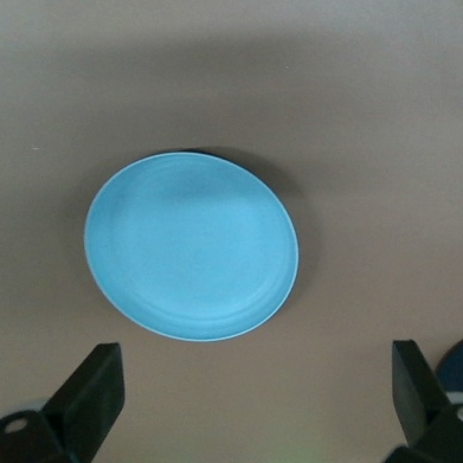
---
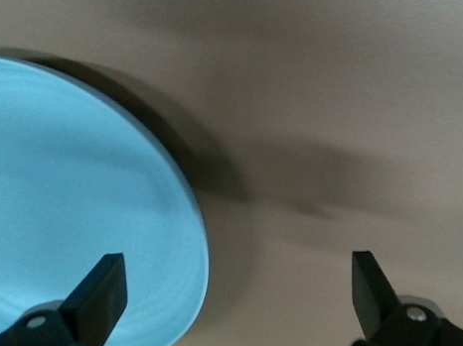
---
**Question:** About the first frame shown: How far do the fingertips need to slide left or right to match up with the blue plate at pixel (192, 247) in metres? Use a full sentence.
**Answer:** Seen from the wrist camera, the blue plate at pixel (192, 247) is offset from the fingertips by 0.081 meters left.

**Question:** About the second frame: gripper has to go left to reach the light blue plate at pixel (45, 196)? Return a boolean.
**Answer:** true

